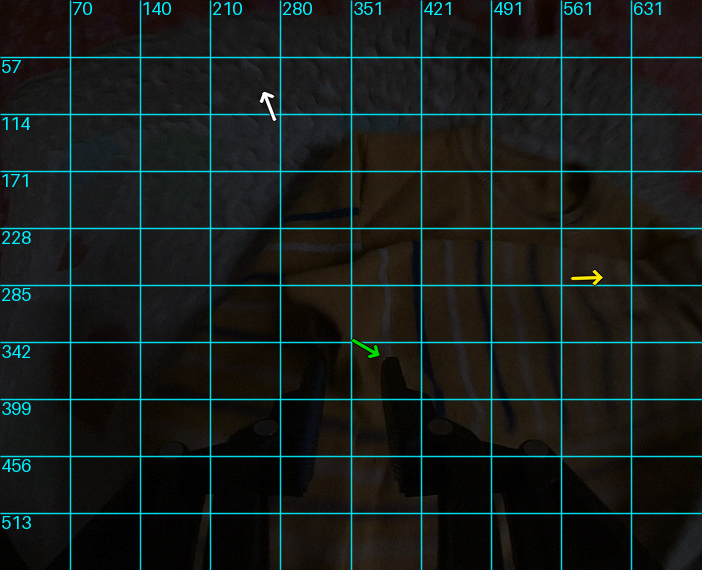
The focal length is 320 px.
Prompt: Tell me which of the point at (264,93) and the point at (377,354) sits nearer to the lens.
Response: point at (377,354)

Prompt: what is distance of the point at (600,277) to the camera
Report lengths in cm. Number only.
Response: 18.5

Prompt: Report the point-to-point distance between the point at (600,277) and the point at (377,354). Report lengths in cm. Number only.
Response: 18.1

